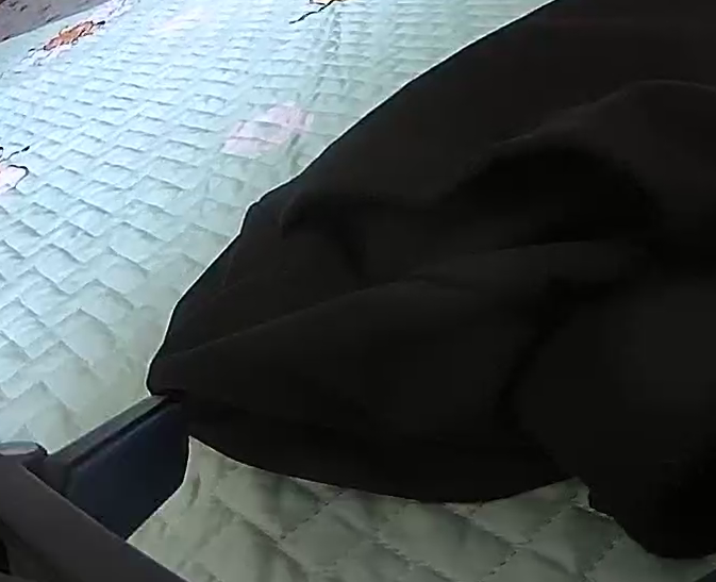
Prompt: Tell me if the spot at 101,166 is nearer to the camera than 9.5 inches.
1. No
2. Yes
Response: 1.

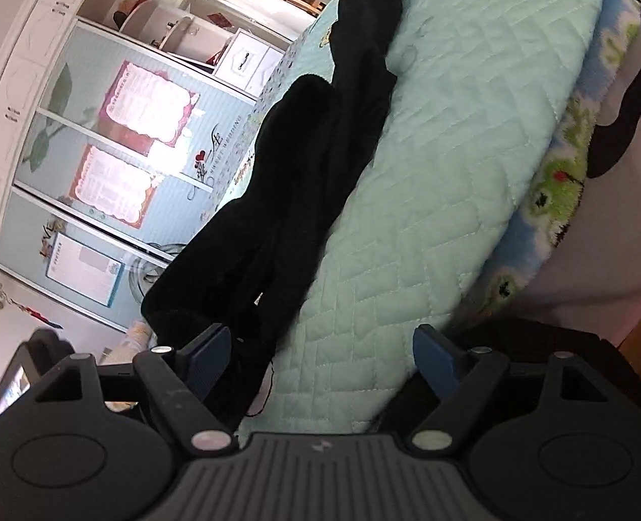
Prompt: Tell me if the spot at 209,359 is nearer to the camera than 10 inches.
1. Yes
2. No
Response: 1.

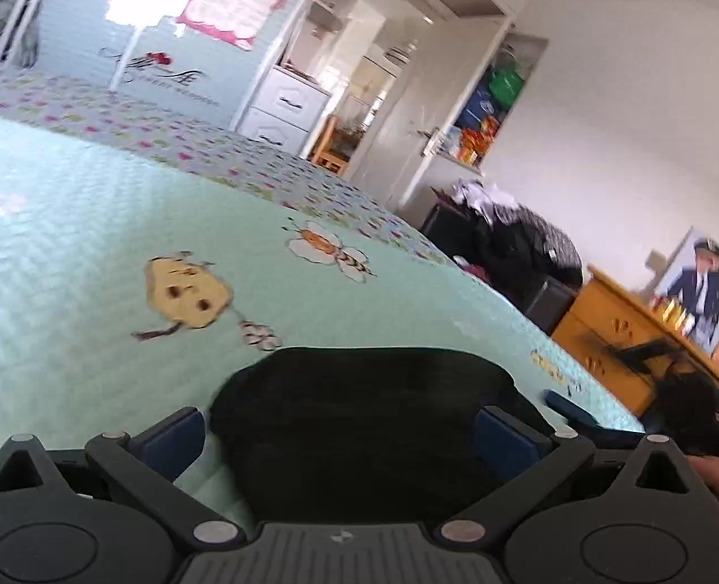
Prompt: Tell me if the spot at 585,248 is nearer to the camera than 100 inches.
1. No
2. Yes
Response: 2.

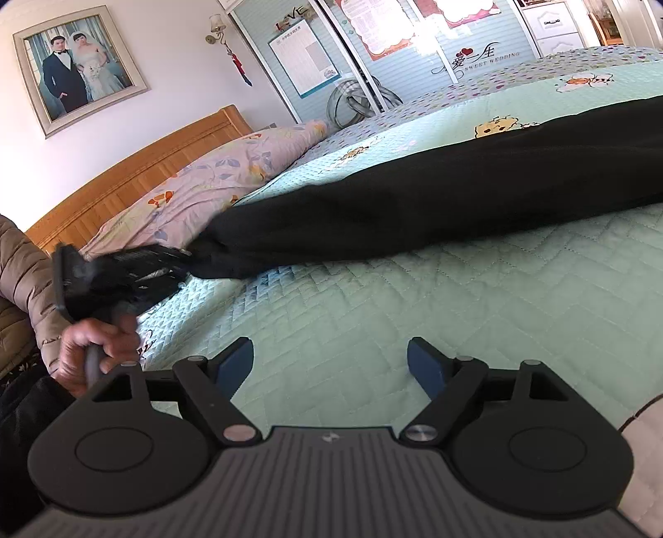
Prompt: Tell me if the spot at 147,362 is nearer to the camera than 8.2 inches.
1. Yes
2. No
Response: 2.

